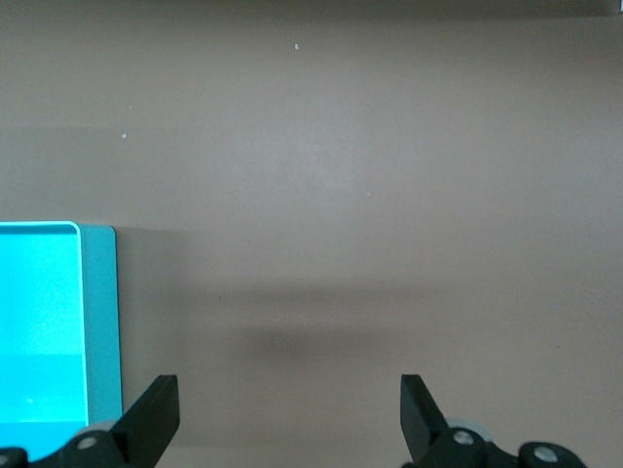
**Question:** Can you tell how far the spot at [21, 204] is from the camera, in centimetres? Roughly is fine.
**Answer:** 55cm

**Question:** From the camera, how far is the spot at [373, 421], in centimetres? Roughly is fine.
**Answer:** 58cm

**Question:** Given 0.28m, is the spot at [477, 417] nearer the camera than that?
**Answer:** No

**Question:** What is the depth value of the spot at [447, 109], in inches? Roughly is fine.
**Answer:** 22in

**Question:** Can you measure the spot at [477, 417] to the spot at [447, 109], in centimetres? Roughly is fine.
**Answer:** 47cm

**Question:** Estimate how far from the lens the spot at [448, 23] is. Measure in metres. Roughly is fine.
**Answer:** 0.54m

